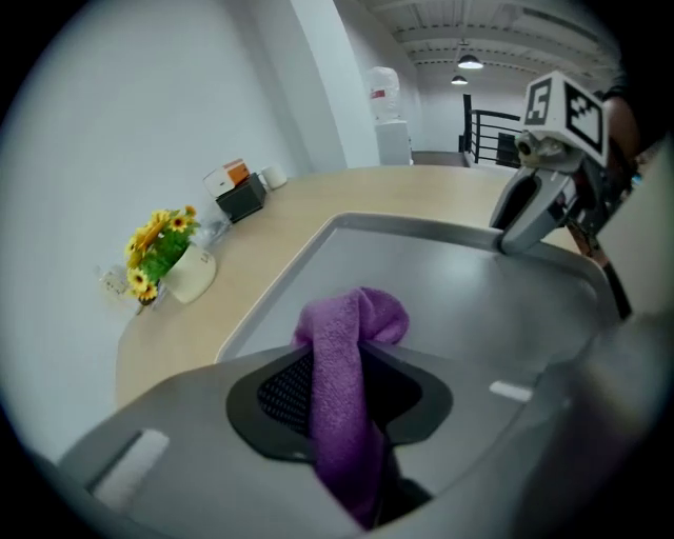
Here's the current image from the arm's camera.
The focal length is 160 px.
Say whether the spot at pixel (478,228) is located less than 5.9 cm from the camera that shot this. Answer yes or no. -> No.
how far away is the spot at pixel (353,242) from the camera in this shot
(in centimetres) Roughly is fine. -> 20 cm.
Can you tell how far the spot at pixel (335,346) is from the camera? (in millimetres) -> 81 mm.
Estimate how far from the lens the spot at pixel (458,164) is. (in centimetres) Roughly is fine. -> 219 cm.
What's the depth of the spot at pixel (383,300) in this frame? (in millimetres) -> 118 mm.
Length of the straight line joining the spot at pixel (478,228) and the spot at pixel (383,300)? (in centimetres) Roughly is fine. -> 14 cm.
